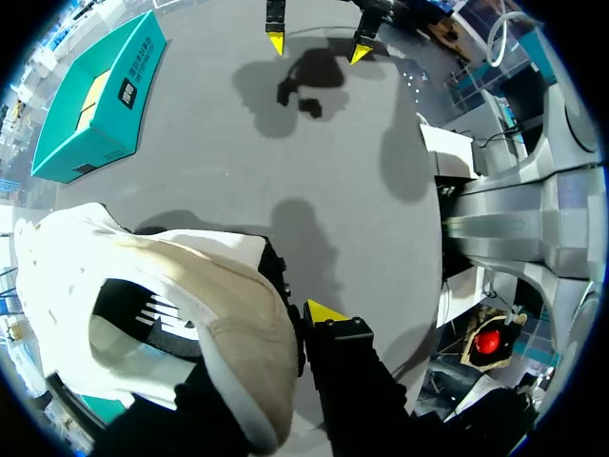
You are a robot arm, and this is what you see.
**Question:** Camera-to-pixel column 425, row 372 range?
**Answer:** It's 35.6cm away.

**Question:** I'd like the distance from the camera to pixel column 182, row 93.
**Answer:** It's roughly 29.6cm from the lens.

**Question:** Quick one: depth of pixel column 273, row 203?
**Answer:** Approximately 31.8cm.

